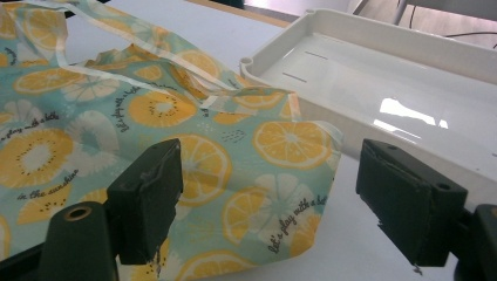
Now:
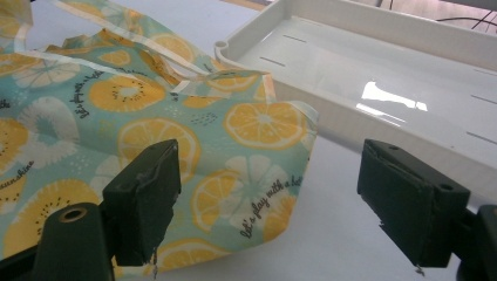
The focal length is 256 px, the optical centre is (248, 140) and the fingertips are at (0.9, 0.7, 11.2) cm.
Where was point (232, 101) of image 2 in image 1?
[259, 118]
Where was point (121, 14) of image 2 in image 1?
[149, 31]
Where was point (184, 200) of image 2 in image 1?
[215, 213]
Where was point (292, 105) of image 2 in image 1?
[317, 126]
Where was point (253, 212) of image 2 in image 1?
[281, 228]
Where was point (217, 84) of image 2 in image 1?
[244, 101]
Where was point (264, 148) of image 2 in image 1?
[291, 167]
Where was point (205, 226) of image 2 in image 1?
[235, 239]
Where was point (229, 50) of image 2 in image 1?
[253, 67]
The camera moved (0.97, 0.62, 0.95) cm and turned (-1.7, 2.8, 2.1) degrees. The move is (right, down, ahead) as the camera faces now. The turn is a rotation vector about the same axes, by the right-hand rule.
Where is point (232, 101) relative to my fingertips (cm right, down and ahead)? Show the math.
Same point in image 1: (259, 118)
Lens distortion: small
With the camera's turn undone = (259, 118) rotated by (1.7, -2.8, -2.1) degrees = (246, 110)
Parallax in x = 246 − 232 = 14 px
Pixels from centre = 246 − 248 = -2 px
Depth = (focal length × move right − pixels from centre × move ahead) / parallax = (256 × 0.97 − (-2) × 0.95) / 14 = (248.32 − (-1.9)) / 14 = 250.22 / 14 = 17.9 cm
Right of the camera = (x − centre x) × depth / focal length = (232 − 248) × 17.9 / 256 = -1.1 cm
Down from the camera = (y − centre y) × depth / focal length = (101 − 140) × 17.9 / 256 = -2.7 cm
Offset = (right, down, depth) − fingertips = (-1.1, -2.7, 17.9) − (0.9, 0.7, 11.2) = (-2.0, -3.4, 6.7) cm
If I closed now, would that point be between the fingertips? no
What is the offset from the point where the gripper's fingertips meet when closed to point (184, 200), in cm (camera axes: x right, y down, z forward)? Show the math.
Same point in image 1: (215, 213)
Lens distortion: small
With the camera's turn undone = (215, 213) rotated by (1.7, -2.8, -2.1) degrees = (205, 207)
Parallax in x = 205 − 184 = 21 px
Pixels from centre = 205 − 248 = -43 px
Depth = (focal length × move right − pixels from centre × move ahead) / parallax = (256 × 0.97 − (-43) × 0.95) / 21 = (248.32 − (-40.85)) / 21 = 289.17 / 21 = 13.8 cm
Right of the camera = (x − centre x) × depth / focal length = (184 − 248) × 13.8 / 256 = -3.5 cm
Down from the camera = (y − centre y) × depth / focal length = (200 − 140) × 13.8 / 256 = 3.2 cm
Offset = (right, down, depth) − fingertips = (-3.5, 3.2, 13.8) − (0.9, 0.7, 11.2) = (-4.4, 2.5, 2.6) cm
If I closed now, would that point be between the fingertips? no
